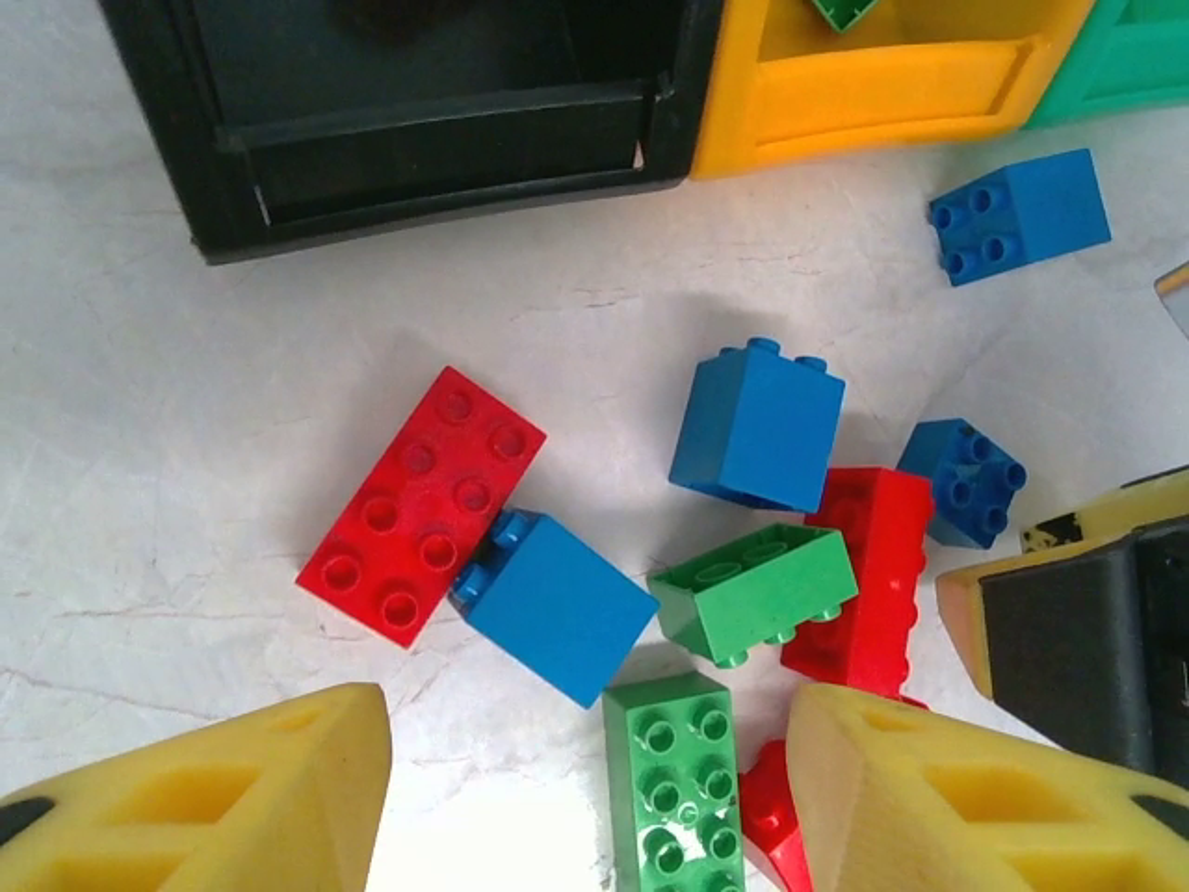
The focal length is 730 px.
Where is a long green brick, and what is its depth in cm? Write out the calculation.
Position in the image: (671, 725)
Opposite edges: (609, 790), (735, 780)
Size in pixels = √((735 − 609)² + (790 − 780)²) = 126 px
Real size ≈ 3.5 cm
Distance = focal length × real size / size in pixels = 730 × 3.5 / 126 = 20.3 cm
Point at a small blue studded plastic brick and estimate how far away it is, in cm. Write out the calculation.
Position in the image: (1033, 212)
Opposite edges: (1004, 167), (1032, 263)
Size in pixels = √((1032 − 1004)² + (263 − 167)²) = 100 px
Real size ≈ 3.1 cm
Distance = focal length × real size / size in pixels = 730 × 3.1 / 100 = 22.6 cm
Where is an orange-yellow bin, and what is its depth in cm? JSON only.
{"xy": [931, 69], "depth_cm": 20.1}
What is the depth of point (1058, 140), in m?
0.28
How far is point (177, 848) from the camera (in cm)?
5.7
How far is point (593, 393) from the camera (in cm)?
21.3
